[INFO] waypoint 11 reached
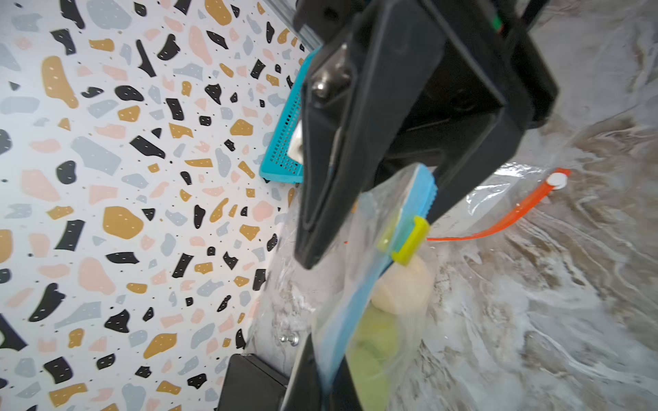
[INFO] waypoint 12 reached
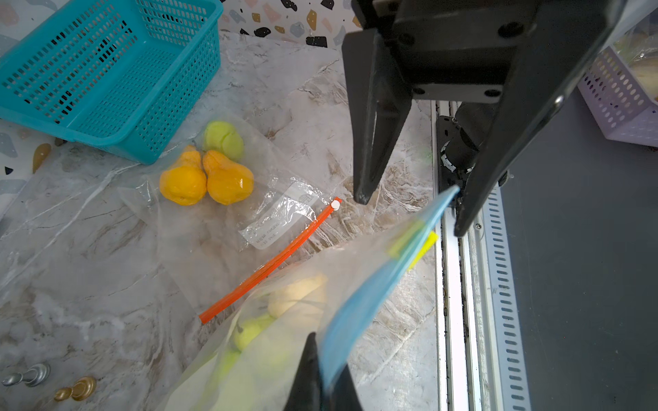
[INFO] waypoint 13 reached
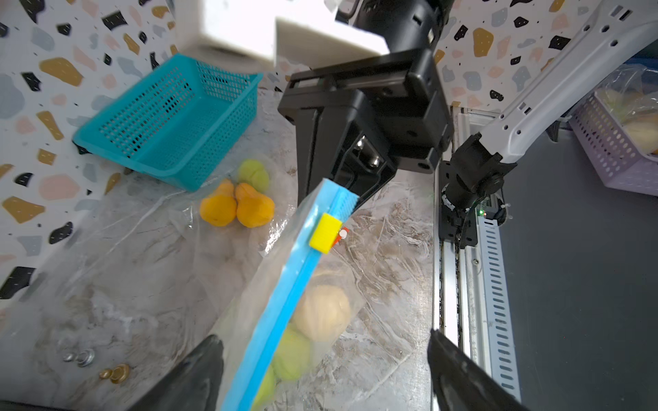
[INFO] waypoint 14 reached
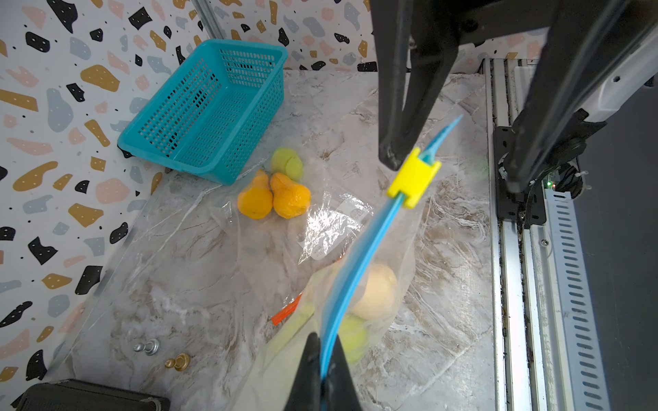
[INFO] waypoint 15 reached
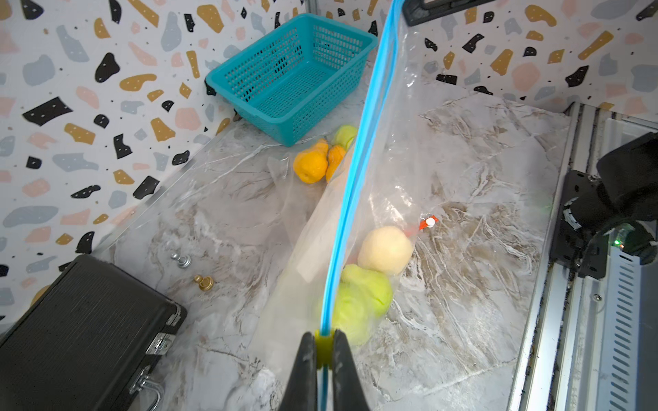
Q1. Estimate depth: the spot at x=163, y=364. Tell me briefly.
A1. The spot at x=163, y=364 is at a depth of 355 mm.

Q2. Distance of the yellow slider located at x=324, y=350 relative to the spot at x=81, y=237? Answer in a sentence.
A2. Going straight from the spot at x=81, y=237 to the yellow slider located at x=324, y=350 covers 596 mm.

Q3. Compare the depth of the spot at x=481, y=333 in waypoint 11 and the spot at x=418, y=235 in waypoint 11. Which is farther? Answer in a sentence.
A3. Between the spot at x=418, y=235 in waypoint 11 and the spot at x=481, y=333 in waypoint 11, the one that lies farther from the camera is the spot at x=481, y=333 in waypoint 11.

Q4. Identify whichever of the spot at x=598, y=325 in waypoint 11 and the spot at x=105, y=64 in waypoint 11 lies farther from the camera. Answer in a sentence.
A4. Between the spot at x=105, y=64 in waypoint 11 and the spot at x=598, y=325 in waypoint 11, the one that lies farther from the camera is the spot at x=105, y=64 in waypoint 11.

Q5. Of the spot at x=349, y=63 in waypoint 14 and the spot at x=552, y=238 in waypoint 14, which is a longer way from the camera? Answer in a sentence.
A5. As for the spot at x=349, y=63 in waypoint 14 and the spot at x=552, y=238 in waypoint 14, the farther away is the spot at x=349, y=63 in waypoint 14.

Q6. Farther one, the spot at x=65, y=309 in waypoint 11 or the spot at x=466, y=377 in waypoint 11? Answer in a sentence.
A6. Of the spot at x=65, y=309 in waypoint 11 and the spot at x=466, y=377 in waypoint 11, the one farther from the camera is the spot at x=65, y=309 in waypoint 11.

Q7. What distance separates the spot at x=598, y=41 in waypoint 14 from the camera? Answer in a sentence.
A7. Measured from the camera, the spot at x=598, y=41 in waypoint 14 is 61 mm away.

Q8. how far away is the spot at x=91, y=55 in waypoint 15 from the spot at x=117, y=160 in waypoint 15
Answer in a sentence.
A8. A string stretched from the spot at x=117, y=160 in waypoint 15 to the spot at x=91, y=55 in waypoint 15 would measure 163 mm.

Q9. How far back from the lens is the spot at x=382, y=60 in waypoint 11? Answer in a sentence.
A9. The spot at x=382, y=60 in waypoint 11 has a depth from the camera of 64 mm.

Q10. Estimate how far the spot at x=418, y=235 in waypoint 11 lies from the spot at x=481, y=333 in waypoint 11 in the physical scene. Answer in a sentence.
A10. In the real scene, the spot at x=481, y=333 in waypoint 11 and the spot at x=418, y=235 in waypoint 11 are separated by 272 mm, point to point.

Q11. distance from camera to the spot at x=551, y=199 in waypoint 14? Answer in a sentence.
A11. The image puts the spot at x=551, y=199 in waypoint 14 at a depth of 415 mm.

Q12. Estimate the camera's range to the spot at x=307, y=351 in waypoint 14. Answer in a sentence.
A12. Along the camera's viewing axis, the spot at x=307, y=351 in waypoint 14 is 83 mm out.

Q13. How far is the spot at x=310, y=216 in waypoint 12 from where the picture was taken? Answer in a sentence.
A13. In camera coordinates, the spot at x=310, y=216 in waypoint 12 has a depth of 406 mm.

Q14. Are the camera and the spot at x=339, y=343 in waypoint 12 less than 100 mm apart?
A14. Yes

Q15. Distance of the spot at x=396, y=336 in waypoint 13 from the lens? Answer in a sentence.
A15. The distance from the camera to the spot at x=396, y=336 in waypoint 13 is 383 mm.

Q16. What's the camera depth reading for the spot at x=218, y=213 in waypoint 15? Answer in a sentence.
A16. Seen from the camera, the spot at x=218, y=213 in waypoint 15 lies at a depth of 479 mm.

